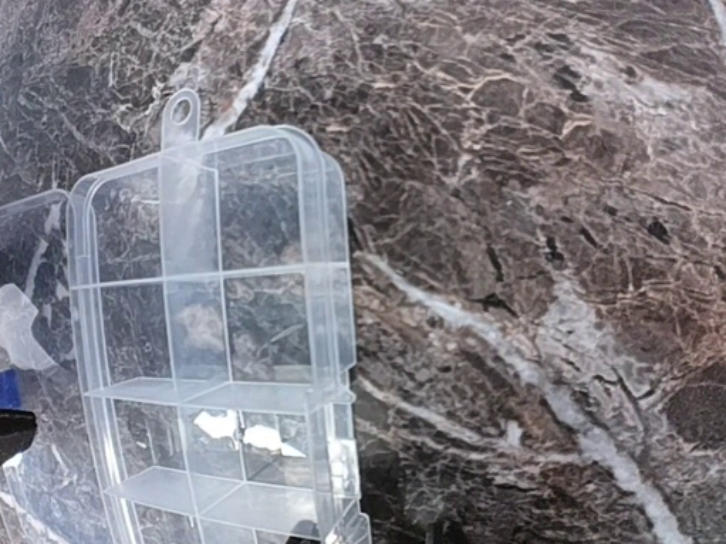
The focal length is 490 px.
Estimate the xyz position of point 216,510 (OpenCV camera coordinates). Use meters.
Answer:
(-0.034, 0.054, 0.098)

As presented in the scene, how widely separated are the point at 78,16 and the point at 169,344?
0.11 m

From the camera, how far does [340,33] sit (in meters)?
0.10

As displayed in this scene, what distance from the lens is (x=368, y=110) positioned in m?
0.10

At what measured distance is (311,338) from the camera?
9.7 cm

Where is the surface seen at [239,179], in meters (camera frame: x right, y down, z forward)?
(-0.028, -0.021, 0.106)

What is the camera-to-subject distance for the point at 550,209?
0.09m

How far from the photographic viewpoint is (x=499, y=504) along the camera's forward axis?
8.8 cm

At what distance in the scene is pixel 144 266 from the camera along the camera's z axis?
4.57 inches

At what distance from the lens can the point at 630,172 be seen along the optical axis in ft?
0.26

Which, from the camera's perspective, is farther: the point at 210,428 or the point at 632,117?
the point at 210,428

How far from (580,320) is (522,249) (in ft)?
0.06

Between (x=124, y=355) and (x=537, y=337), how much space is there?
10.3 centimetres

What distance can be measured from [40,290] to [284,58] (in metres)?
0.10

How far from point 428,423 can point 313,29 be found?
8.8 cm

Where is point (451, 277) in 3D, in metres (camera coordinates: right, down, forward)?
(0.017, 0.001, 0.091)

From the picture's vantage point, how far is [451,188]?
0.298ft

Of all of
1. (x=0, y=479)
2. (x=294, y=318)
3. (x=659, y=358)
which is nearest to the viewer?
(x=659, y=358)

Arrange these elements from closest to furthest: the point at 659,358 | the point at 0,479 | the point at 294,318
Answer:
1. the point at 659,358
2. the point at 294,318
3. the point at 0,479

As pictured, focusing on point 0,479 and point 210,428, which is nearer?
point 210,428

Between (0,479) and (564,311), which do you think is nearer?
(564,311)

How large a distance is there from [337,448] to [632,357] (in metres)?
0.06

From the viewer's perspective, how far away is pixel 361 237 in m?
0.10
